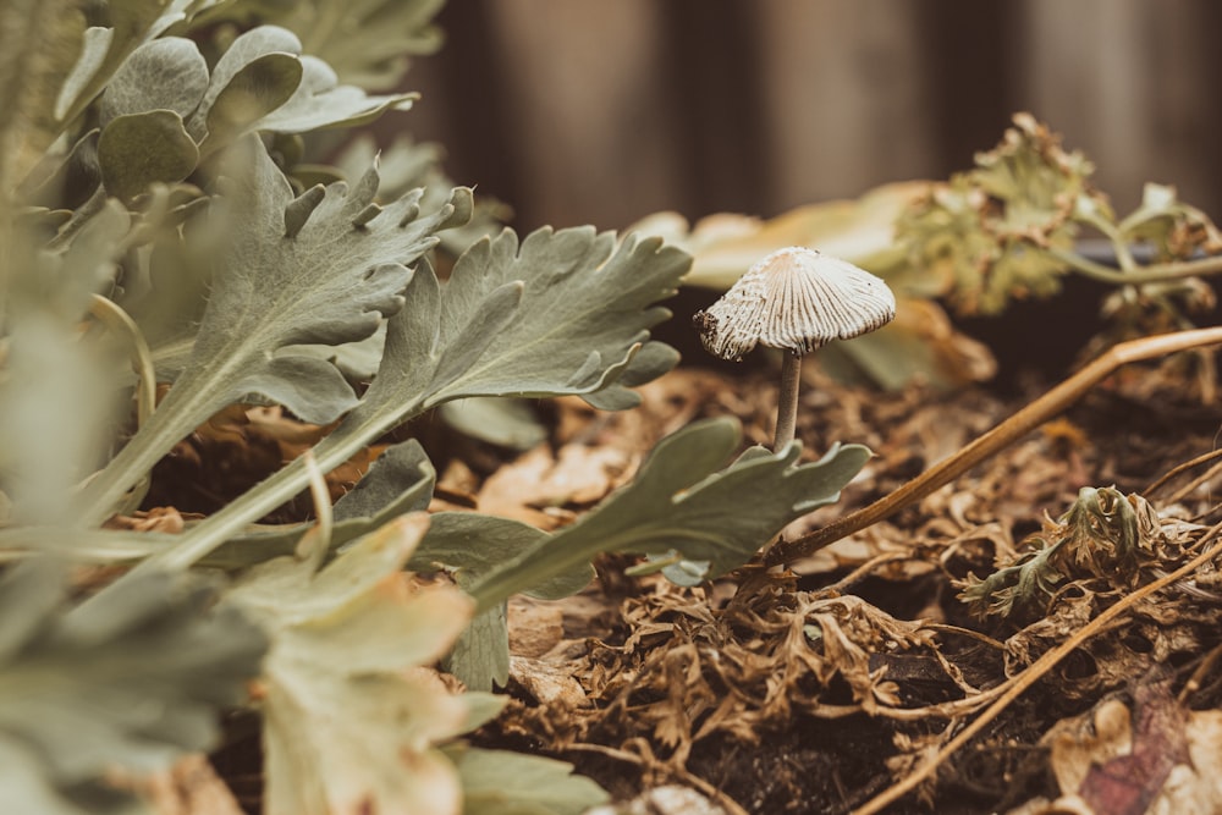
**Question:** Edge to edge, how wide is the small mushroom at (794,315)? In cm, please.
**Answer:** 2.0 cm

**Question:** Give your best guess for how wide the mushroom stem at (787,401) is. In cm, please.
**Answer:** 0.2 cm

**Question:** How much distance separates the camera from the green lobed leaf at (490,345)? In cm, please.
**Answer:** 17.9 cm

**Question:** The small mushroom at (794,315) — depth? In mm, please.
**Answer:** 171 mm

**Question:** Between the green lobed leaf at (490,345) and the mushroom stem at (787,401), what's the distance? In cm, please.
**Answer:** 3.4 cm

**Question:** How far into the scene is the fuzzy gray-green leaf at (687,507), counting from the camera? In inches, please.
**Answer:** 6.2 in

